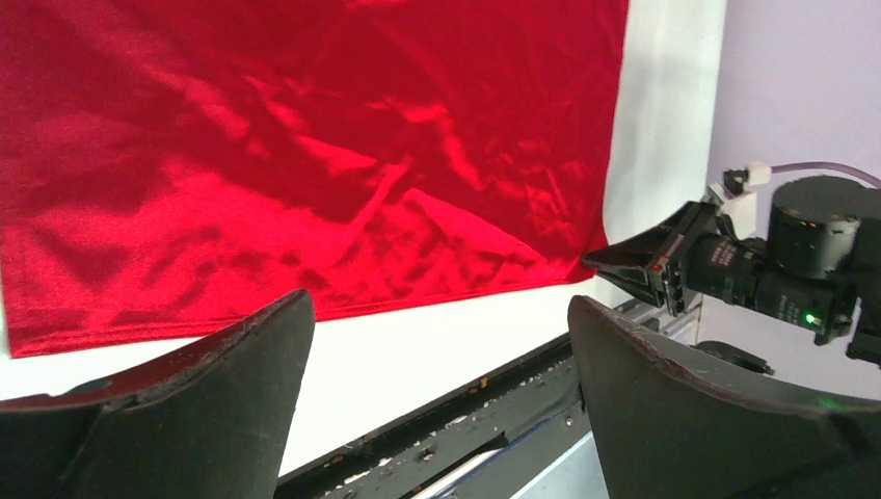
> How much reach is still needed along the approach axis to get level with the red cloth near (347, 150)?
0.136 meters
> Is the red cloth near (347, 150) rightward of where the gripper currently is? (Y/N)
N
